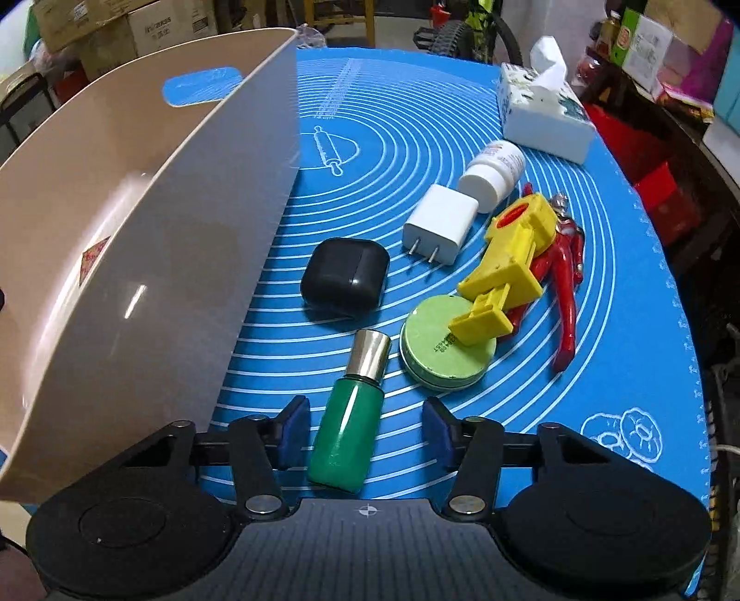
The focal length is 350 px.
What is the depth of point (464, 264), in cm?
21.2
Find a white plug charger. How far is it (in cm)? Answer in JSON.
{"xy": [435, 230], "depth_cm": 19.5}
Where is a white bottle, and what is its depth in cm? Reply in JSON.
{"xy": [489, 178], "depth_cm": 20.7}
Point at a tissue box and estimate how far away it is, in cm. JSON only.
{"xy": [564, 132], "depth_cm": 25.4}
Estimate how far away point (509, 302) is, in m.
0.16
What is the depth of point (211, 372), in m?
0.14
